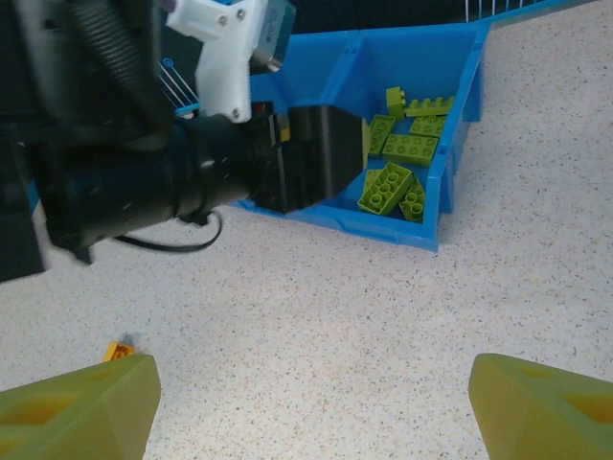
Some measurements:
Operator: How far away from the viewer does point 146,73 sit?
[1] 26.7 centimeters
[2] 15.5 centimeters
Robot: 2
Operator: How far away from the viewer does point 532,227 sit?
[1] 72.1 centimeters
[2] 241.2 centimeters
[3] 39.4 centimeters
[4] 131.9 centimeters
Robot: 3
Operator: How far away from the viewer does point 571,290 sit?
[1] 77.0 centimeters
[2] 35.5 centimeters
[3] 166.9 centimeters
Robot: 2
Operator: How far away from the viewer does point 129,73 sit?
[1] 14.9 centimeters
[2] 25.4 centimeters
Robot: 1
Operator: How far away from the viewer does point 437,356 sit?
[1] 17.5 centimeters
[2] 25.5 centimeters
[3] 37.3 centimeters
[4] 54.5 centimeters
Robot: 3
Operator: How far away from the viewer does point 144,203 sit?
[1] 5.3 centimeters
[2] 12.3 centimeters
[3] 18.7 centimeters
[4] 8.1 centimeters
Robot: 3
